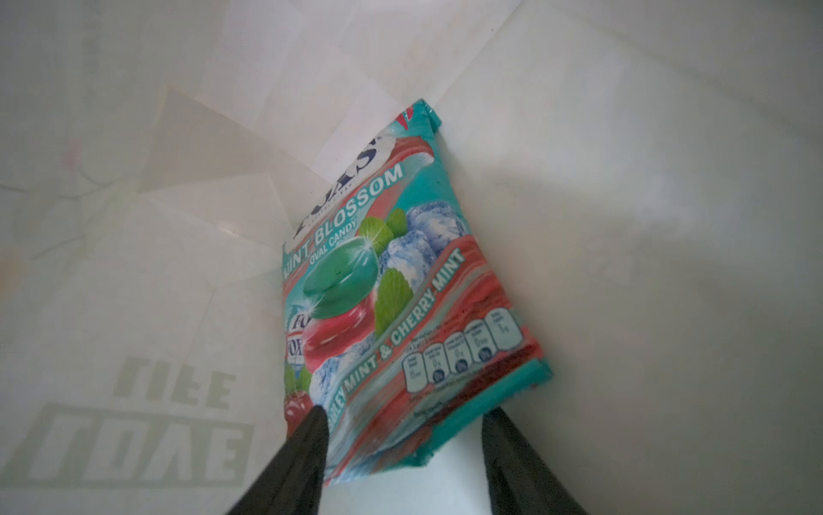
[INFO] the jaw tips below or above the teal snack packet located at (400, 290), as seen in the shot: below
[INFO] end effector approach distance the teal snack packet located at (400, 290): 4 cm
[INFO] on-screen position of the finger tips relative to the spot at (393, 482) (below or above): above
